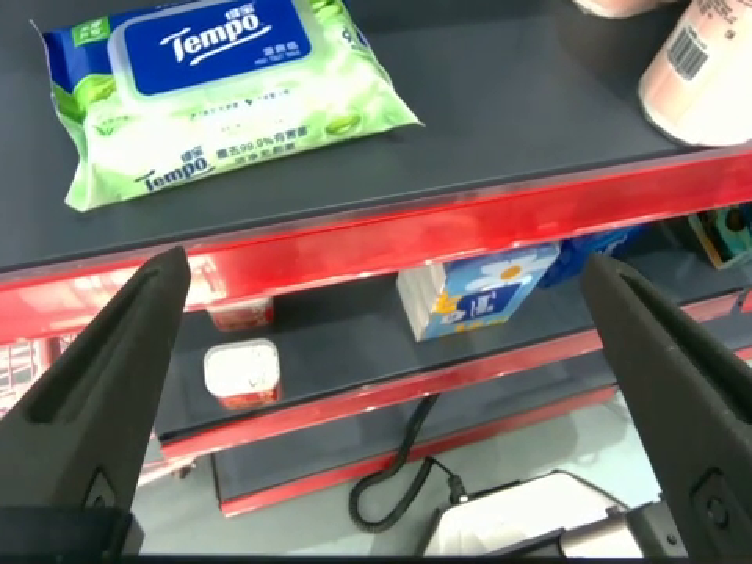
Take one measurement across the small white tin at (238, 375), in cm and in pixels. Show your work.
Real size: about 8.8 cm
Edge pixels: (203, 381), (279, 370)
Size in the image = sqrt((279 - 203)^2 + (381 - 370)^2) = 77 px
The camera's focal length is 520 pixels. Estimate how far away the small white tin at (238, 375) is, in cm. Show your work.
Distance from the camera = focal length * real size / size in the image = 520 * 8.8 / 77 = 59.4 cm
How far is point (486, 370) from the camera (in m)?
0.736
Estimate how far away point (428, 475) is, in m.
1.138
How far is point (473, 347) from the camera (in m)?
0.722
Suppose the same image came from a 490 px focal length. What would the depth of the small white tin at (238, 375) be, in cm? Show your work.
Distance from the camera = focal length * real size / size in the image = 490 * 8.8 / 77 = 56.0 cm
